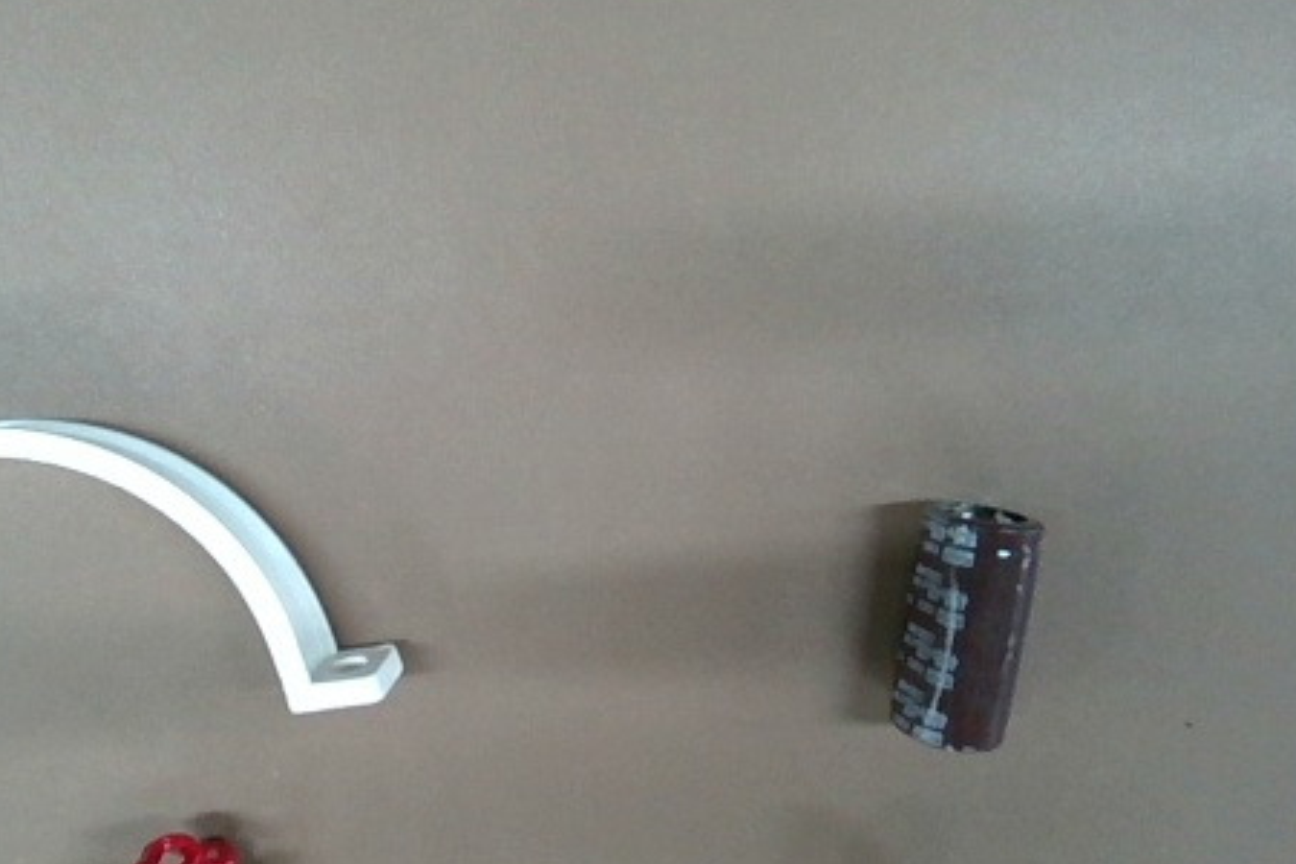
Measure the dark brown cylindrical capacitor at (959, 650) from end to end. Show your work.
Real size: about 6.4 cm
Edge pixels: (940, 748), (987, 508)
Size in pixels = sqrt((987 - 940)^2 + (748 - 508)^2) = 245 px
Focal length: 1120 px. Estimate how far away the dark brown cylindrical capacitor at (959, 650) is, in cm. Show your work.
Depth = focal length * real size / size in pixels = 1120 * 6.4 / 245 = 29.3 cm
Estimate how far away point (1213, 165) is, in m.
0.29
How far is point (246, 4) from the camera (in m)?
0.28
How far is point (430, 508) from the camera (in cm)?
30.7
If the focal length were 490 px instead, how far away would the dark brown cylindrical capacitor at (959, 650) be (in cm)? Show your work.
Depth = focal length * real size / size in pixels = 490 * 6.4 / 245 = 12.8 cm
